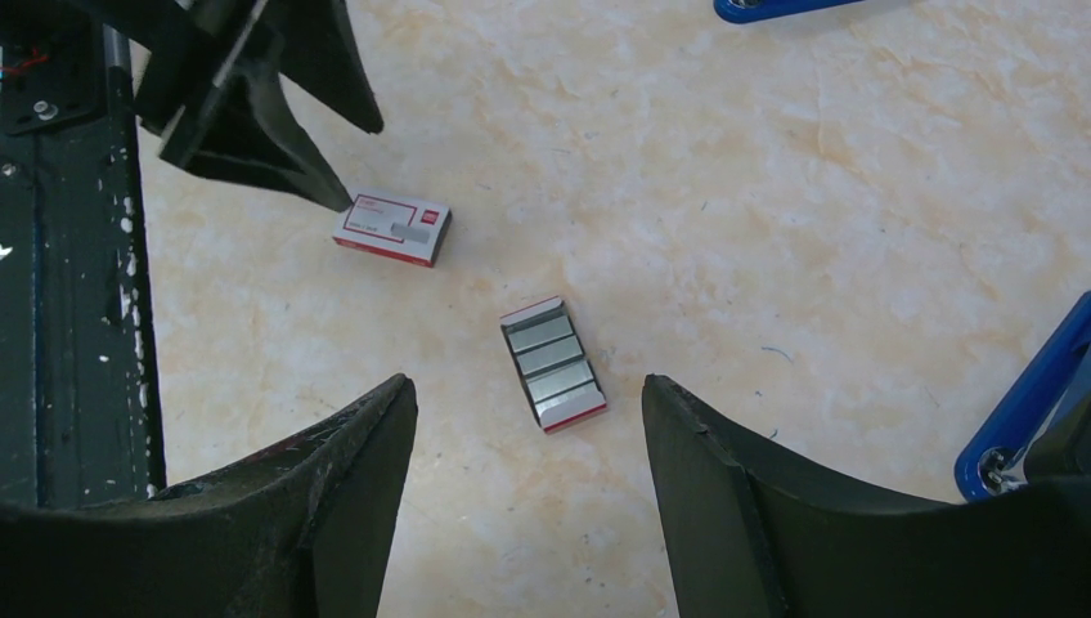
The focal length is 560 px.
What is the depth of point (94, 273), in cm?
36.6
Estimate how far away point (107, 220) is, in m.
0.380
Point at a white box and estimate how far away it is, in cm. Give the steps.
Location: (391, 225)
Edge pixels: (385, 255), (399, 197)
Apparent span = √((399 - 385)² + (255 - 197)²) = 60 px
True span ≈ 4.0 cm
Distance = focal length · true span / apparent span = 560 · 4.0 / 60 = 37.3 cm
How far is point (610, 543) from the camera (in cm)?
29.5
